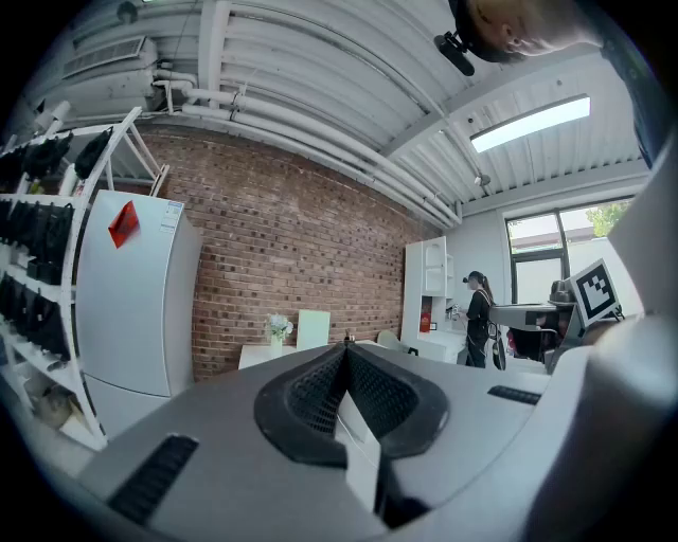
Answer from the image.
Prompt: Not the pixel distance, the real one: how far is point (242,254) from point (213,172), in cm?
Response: roughly 73.9 centimeters

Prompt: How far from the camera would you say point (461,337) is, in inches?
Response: roughly 66.2 inches

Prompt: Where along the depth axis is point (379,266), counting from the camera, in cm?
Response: roughly 180.0 centimeters

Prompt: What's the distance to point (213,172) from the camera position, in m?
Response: roughly 0.965 meters

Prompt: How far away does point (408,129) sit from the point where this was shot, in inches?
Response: roughly 48.4 inches

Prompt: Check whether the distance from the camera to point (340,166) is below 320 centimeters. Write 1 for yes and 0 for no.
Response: 1

